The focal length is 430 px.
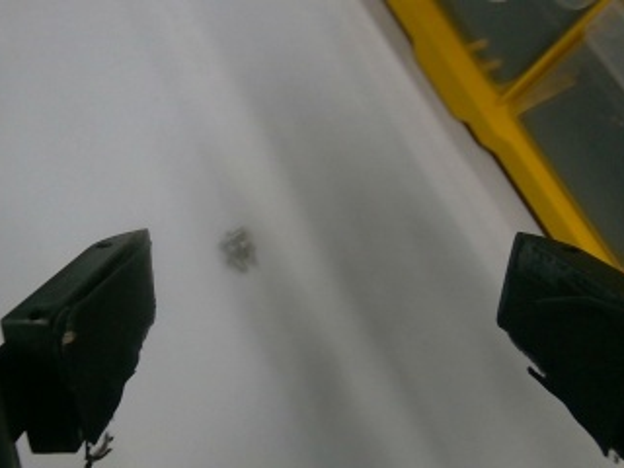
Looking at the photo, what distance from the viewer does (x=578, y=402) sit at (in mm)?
77

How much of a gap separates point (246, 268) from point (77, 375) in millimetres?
169

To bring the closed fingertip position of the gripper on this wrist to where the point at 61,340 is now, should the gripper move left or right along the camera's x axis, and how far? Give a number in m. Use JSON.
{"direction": "left", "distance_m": 0.038}

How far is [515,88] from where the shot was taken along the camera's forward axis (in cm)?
23.9

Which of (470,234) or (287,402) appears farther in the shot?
(470,234)

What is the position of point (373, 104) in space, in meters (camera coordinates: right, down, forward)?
(0.039, -0.083, 0.273)

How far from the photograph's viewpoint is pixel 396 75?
0.282 m

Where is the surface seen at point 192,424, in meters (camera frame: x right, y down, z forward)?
(-0.059, 0.094, 0.205)

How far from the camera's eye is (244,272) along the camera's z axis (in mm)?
230

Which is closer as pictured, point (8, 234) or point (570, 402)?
point (570, 402)

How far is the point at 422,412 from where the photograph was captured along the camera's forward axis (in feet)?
0.745

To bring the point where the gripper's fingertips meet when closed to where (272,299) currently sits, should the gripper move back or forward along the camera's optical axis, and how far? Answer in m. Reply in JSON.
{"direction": "forward", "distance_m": 0.116}

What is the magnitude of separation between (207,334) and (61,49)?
0.193m

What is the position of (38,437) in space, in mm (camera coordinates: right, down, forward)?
(-43, 32, 63)

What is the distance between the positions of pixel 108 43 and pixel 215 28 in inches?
2.65

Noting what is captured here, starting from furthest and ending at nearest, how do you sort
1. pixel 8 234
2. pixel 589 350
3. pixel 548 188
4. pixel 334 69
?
pixel 334 69
pixel 548 188
pixel 8 234
pixel 589 350

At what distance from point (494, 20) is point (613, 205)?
0.117 m

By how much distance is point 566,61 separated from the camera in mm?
211

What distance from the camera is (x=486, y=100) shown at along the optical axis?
0.257 m

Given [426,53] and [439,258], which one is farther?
[426,53]

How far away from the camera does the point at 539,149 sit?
9.85 inches

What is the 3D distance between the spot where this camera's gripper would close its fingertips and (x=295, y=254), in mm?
125

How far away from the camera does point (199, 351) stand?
21.5 centimetres

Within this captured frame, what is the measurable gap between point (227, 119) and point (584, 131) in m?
0.191

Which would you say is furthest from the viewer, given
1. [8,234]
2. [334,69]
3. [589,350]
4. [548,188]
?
[334,69]

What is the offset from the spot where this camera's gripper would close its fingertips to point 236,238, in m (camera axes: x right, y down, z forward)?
(-0.043, -0.004, 0.121)

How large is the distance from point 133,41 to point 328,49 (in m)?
0.124
